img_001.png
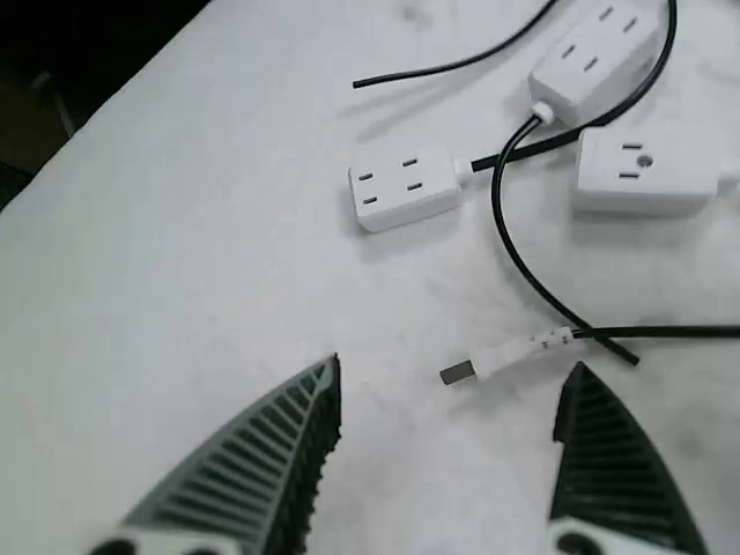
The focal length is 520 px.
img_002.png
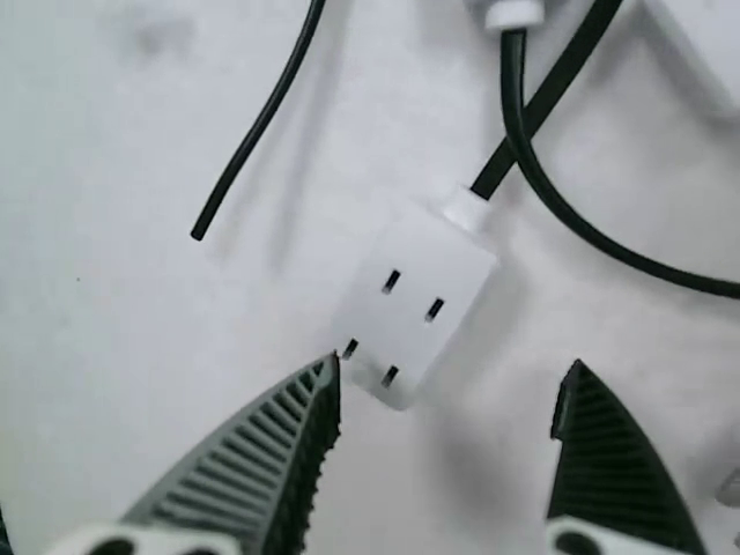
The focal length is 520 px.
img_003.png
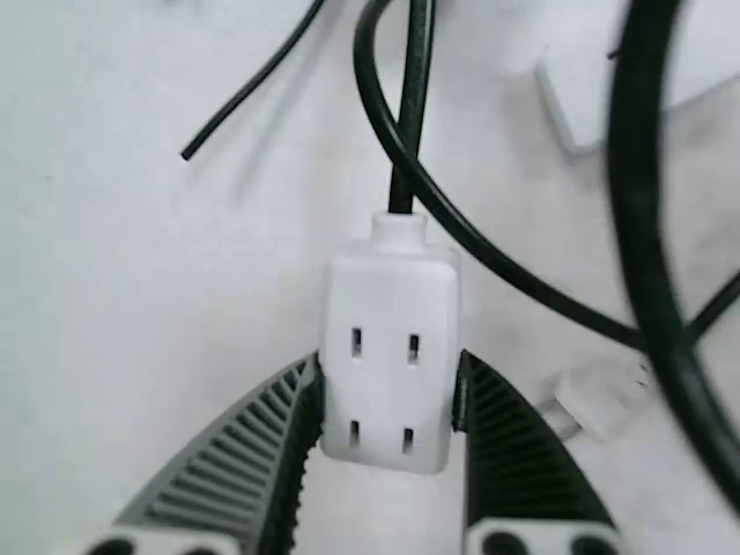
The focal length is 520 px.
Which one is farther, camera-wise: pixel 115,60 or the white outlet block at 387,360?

Pixel 115,60

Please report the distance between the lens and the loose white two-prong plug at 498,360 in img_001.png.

7.7 in

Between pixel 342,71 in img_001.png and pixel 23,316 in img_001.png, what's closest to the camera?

Pixel 342,71 in img_001.png

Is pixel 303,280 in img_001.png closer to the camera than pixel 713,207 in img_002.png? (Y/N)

N

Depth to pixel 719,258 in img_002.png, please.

4.6 in

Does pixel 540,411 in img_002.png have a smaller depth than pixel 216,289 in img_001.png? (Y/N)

Y

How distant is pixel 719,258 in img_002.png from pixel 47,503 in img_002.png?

10.1 in

